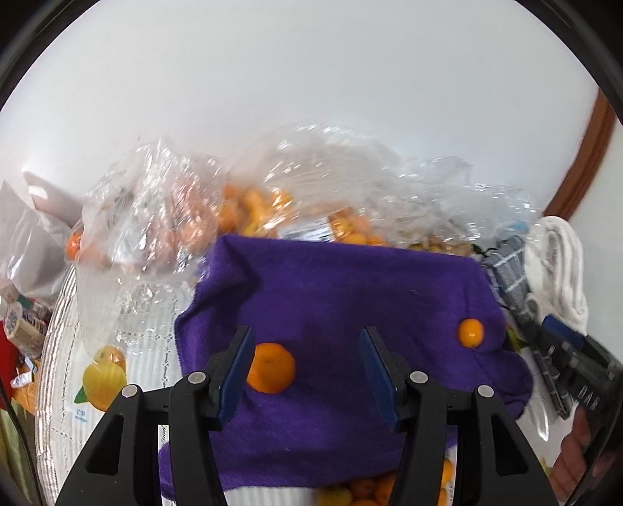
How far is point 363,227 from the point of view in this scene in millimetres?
267

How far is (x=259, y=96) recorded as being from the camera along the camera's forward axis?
8.45 inches

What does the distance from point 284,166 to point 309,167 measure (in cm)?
2.7

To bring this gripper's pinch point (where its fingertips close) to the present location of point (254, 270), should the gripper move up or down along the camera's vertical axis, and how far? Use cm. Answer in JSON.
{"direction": "up", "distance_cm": 3.4}

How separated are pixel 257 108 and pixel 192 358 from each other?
0.26 meters

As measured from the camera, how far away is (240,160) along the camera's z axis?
24.9 cm

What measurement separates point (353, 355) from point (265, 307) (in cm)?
9.2

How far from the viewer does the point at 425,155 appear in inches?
11.07

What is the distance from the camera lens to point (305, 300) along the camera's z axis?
0.23 m

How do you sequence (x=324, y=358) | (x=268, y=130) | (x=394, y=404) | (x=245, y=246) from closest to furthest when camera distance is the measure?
(x=394, y=404)
(x=324, y=358)
(x=245, y=246)
(x=268, y=130)

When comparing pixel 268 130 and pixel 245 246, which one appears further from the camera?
pixel 268 130

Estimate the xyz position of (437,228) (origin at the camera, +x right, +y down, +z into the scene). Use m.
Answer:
(0.167, -0.053, 0.273)

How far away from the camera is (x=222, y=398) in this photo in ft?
0.22

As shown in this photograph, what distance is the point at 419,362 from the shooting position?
20.6 cm

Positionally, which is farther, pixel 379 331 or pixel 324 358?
pixel 379 331

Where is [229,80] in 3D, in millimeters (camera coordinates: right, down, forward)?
(-86, -210, 193)

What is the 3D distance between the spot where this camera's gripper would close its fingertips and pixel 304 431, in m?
0.09

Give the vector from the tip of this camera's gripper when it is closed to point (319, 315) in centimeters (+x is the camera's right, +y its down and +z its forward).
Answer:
(1.1, 0.8, 9.2)

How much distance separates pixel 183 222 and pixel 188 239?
0.061 feet

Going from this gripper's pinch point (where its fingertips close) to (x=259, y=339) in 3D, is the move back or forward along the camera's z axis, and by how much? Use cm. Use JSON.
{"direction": "forward", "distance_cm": 6.8}

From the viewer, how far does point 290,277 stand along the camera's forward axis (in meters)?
0.24

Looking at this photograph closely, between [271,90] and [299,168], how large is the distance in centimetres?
10.4

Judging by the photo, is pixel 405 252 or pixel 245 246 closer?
pixel 245 246

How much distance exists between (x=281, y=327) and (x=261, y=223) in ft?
0.34

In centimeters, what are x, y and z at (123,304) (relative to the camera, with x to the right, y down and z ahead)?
(-18.8, 3.6, 18.9)

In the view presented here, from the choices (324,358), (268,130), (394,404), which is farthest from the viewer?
(268,130)

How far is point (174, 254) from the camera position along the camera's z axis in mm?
203
